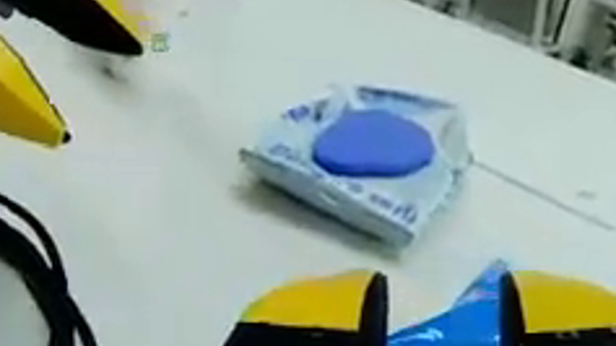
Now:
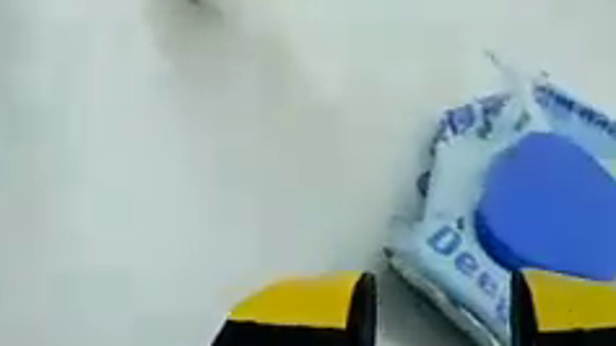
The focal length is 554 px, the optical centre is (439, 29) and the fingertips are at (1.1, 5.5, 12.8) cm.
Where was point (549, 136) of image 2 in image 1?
[364, 112]
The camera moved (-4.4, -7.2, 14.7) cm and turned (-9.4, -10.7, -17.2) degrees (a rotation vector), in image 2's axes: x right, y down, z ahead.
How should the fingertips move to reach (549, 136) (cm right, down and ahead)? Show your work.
Match in image 1: (364, 112)
Lens distortion: small
With the camera's turn undone = (364, 112) rotated by (9.4, 10.7, 17.2) degrees = (460, 11)
Disparity in y = 11 − 136 = -125 px
Pixels from centre = 11 − 29 = -18 px
Depth = (focal length × move down − pixels from centre × move ahead) ÷ disparity = (554 × (-7.2) − (-18) × 14.7) ÷ (-125) = (-3988.8 − (-264.6)) ÷ (-125) = -3724.2 ÷ (-125) = 29.8 cm
Right of the camera ≈ 6.1 cm
Down from the camera ≈ 5.9 cm
From the fingertips = (right, down, depth) − fingertips = (6.1, 5.9, 29.8) − (1.1, 5.5, 12.8) = (5.0, 0.4, 17.0) cm
If I closed now, would that point be between the fingertips? no
